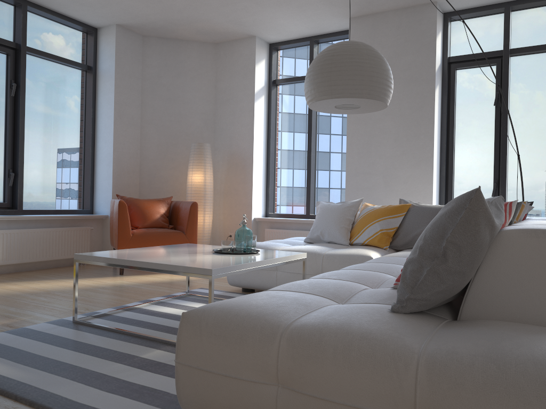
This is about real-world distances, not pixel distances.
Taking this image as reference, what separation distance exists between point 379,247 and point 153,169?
3545 mm

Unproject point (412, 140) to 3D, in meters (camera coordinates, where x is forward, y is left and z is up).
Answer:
(5.18, -1.53, 0.70)

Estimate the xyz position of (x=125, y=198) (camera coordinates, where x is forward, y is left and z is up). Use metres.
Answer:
(5.47, 1.71, 0.06)

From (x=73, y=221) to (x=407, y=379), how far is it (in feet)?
17.0

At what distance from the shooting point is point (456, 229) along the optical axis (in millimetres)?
1481

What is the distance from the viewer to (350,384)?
1310mm

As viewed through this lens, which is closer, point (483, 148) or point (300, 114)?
point (483, 148)

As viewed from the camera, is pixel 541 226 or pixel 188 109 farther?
pixel 188 109

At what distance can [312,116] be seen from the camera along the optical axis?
619 centimetres

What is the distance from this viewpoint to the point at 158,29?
19.9ft

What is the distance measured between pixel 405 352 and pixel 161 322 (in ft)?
6.83

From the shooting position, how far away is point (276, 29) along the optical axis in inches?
235

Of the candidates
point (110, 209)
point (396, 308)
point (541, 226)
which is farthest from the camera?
point (110, 209)

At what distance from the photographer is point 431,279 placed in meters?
1.54

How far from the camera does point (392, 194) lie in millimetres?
5290

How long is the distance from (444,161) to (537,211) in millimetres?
1076

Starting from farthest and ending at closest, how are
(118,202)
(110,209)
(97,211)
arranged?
(97,211)
(110,209)
(118,202)

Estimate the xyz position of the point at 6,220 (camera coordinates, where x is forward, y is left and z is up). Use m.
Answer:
(4.93, 2.78, -0.16)

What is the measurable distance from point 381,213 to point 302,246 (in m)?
0.77

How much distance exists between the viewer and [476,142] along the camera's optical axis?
17.3 ft

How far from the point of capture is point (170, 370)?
2.17 m

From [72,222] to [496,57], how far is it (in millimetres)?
5179

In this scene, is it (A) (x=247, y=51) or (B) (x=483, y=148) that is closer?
(B) (x=483, y=148)
